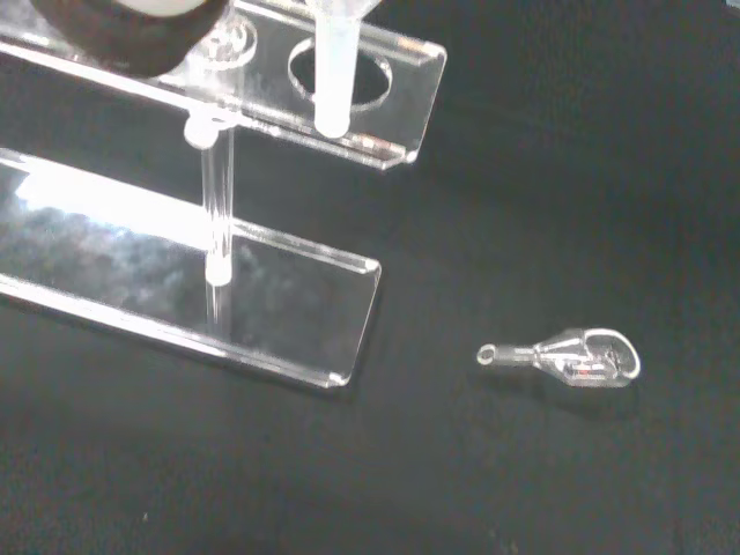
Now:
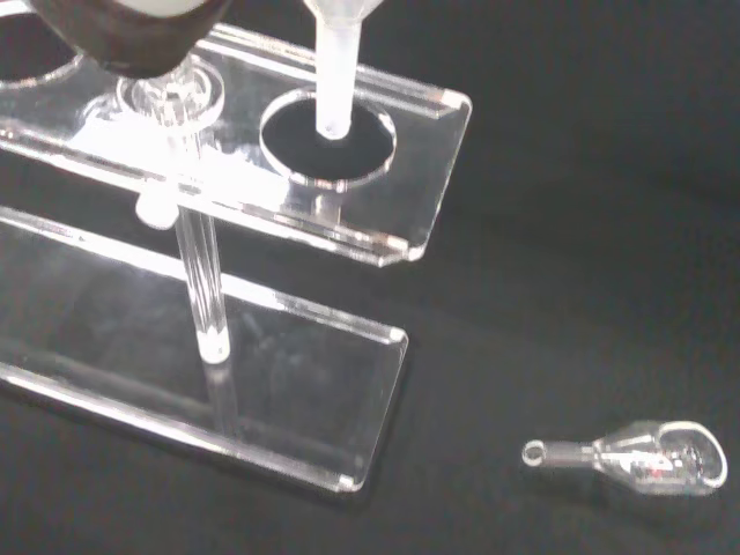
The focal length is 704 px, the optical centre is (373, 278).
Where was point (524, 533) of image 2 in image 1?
[479, 417]
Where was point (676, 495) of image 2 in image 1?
[599, 387]
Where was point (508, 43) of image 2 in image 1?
[458, 27]
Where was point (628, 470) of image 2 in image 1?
[561, 368]
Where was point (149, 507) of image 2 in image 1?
[170, 398]
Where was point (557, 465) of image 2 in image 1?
[505, 364]
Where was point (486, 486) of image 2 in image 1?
[448, 382]
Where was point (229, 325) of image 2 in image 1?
[232, 254]
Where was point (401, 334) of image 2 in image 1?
[376, 265]
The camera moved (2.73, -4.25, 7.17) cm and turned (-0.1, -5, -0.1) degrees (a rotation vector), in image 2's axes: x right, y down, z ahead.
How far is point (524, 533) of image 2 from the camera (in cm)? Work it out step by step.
Same point in image 1: (479, 417)
Lens distortion: small
Corrected for the turn = (479, 417) rotated by (0.1, 5, 0.1) degrees = (543, 418)
Disparity in y = 418 - 533 = -115 px
Pixels from centre = 418 - 278 = 140 px
Depth = (focal length * move down - pixels from centre * move ahead) / disparity = (704 * (-4.25) - 140 * 7.17) / (-115) = (-2992 - 1003.8) / (-115) = -3995.8 / (-115) = 34.7 cm
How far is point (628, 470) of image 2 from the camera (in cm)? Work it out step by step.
Same point in image 1: (561, 368)
Lens distortion: small
Corrected for the turn = (561, 368) rotated by (0.1, 5, 0.1) degrees = (628, 370)
Disparity in y = 370 - 470 = -100 px
Pixels from centre = 370 - 278 = 92 px
Depth = (focal length * move down - pixels from centre * move ahead) / disparity = (704 * (-4.25) - 92 * 7.17) / (-100) = (-2992 - 659.64) / (-100) = -3651.64 / (-100) = 36.5 cm
